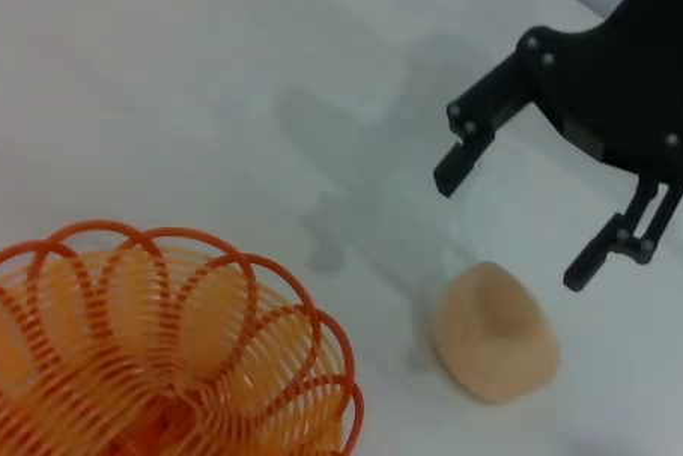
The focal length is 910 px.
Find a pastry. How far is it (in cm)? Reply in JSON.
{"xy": [494, 334], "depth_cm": 42.8}
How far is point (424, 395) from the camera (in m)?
0.407
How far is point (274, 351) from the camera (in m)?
0.337
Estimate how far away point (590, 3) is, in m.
0.833
